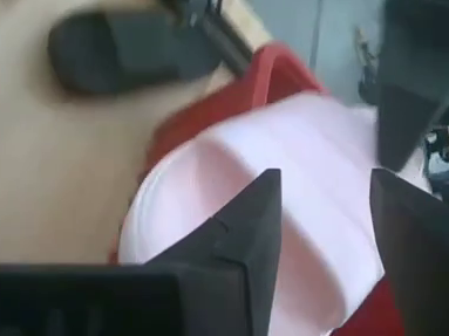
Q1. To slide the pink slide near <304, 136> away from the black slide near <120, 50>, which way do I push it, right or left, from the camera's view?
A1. right

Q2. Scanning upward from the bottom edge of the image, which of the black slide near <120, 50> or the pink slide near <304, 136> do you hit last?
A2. the black slide

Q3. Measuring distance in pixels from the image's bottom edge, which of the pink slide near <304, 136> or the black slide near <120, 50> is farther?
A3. the black slide

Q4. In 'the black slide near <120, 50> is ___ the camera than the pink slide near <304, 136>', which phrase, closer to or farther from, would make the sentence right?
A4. farther from

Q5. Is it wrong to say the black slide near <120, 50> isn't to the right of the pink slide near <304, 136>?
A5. no

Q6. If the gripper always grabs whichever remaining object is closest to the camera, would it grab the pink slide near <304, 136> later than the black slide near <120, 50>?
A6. no

